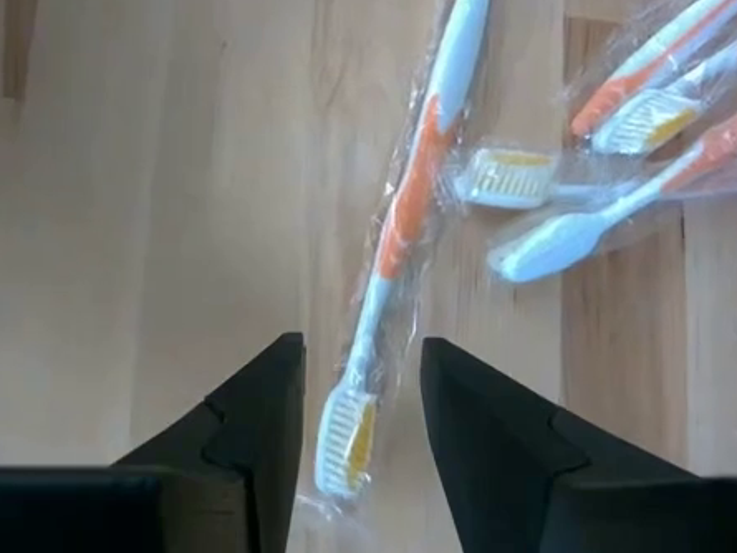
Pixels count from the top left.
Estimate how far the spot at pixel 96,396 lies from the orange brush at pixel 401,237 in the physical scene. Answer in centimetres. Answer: 10.5 centimetres
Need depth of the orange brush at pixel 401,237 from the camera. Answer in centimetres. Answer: 17.2 centimetres
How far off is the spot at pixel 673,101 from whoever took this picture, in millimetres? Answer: 174 millimetres
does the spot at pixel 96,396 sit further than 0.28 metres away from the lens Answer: nope
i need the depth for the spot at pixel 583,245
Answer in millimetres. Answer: 166 millimetres
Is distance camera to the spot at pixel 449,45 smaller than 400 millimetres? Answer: yep
